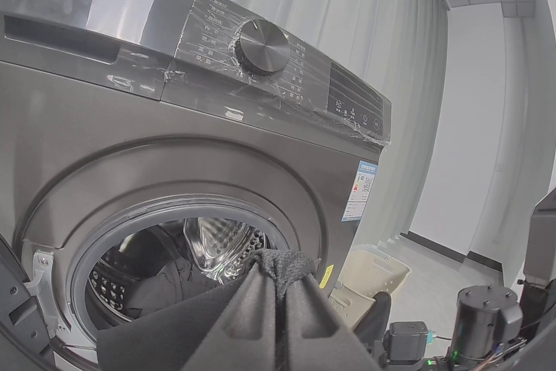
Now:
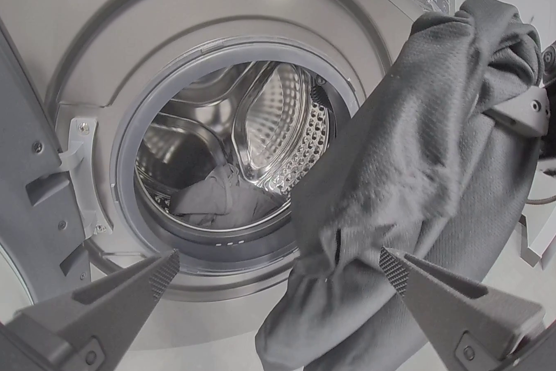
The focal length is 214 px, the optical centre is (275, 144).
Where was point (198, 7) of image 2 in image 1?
[127, 179]
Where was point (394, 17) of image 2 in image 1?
[315, 156]
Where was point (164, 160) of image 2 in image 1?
[120, 250]
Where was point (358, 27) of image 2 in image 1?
[278, 172]
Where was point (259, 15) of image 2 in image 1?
[180, 180]
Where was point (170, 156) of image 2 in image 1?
[125, 247]
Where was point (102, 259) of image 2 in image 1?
[62, 348]
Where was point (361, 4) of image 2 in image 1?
[278, 155]
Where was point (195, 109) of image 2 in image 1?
hidden
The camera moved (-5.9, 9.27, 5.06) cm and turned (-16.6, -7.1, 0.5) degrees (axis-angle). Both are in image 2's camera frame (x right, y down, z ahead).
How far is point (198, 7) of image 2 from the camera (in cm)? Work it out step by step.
In image 1: (127, 179)
Lens distortion: too large to triangulate
Estimated depth ≈ 15.4 cm
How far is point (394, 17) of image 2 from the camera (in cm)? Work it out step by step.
In image 1: (315, 156)
Lens distortion: too large to triangulate
Estimated depth ≈ 22.6 cm
